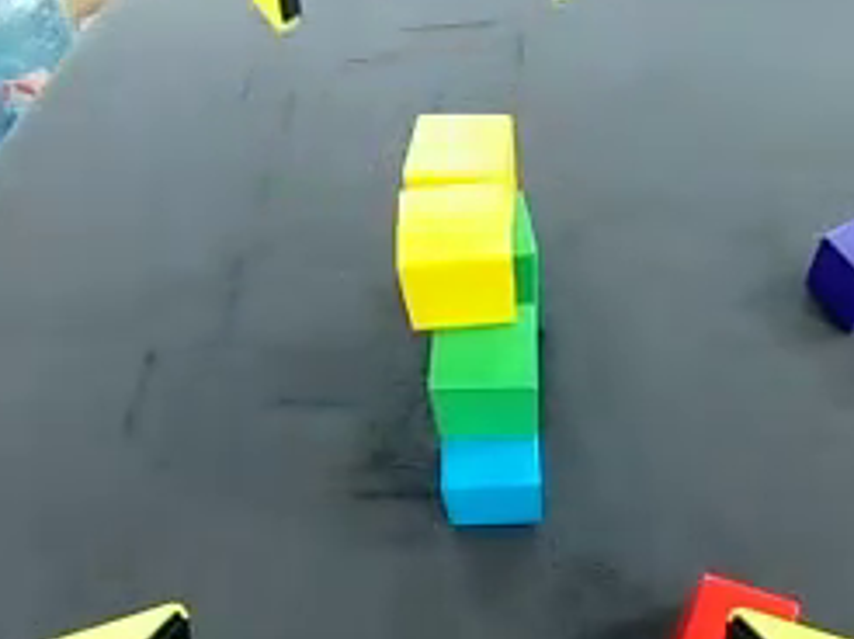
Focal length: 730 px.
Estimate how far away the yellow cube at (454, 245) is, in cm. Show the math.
Physical size: about 3.9 cm
Edges: (453, 185), (457, 324)
Apparent size = sqrt((457 - 453)^2 + (324 - 185)^2) = 139 px
Depth = focal length * physical size / apparent size = 730 * 3.9 / 139 = 20.5 cm
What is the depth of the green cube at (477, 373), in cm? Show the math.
Physical size: about 3.1 cm
Edges: (428, 376), (539, 370)
Apparent size = sqrt((539 - 428)^2 + (376 - 370)^2) = 111 px
Depth = focal length * physical size / apparent size = 730 * 3.1 / 111 = 20.4 cm
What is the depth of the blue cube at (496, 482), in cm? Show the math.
Physical size: about 2.9 cm
Edges: (442, 482), (539, 482)
Apparent size = 539 - 442 = 97 px
Depth = focal length * physical size / apparent size = 730 * 2.9 / 97 = 21.8 cm
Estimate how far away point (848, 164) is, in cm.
32.4
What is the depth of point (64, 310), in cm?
31.7
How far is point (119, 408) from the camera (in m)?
0.281
